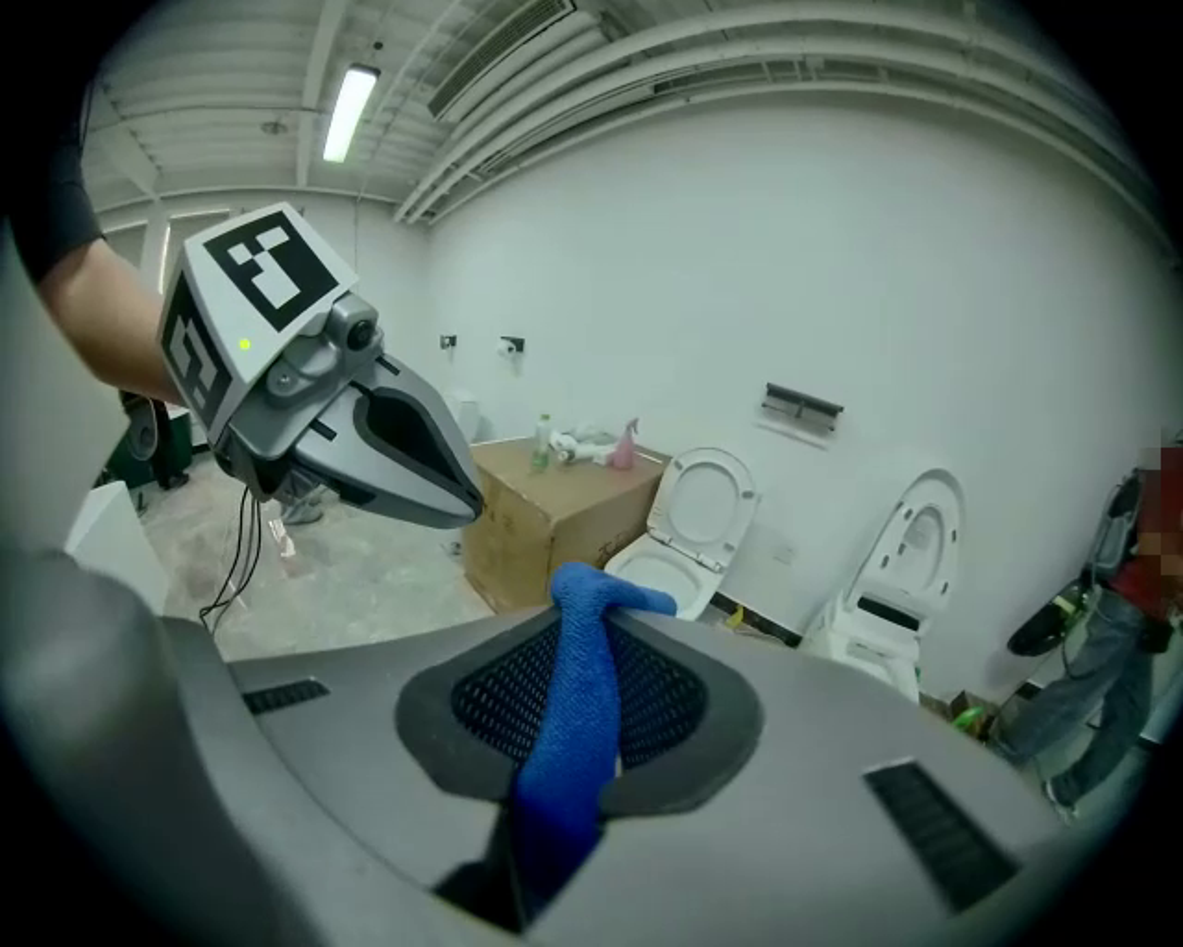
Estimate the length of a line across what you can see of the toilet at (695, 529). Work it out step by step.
Real size ≈ 37.4 cm
Edges: (653, 503), (735, 554)
Size in pixels = sqrt((735 - 653)^2 + (554 - 503)^2) = 97 px
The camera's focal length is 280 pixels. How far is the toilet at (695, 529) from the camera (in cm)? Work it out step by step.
Depth = focal length * real size / size in pixels = 280 * 37.4 / 97 = 108.0 cm
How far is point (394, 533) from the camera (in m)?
1.39
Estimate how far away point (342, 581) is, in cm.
99.5
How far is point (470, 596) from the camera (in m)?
1.16
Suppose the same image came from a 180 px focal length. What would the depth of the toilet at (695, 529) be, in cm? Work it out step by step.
Depth = focal length * real size / size in pixels = 180 * 37.4 / 97 = 69.4 cm
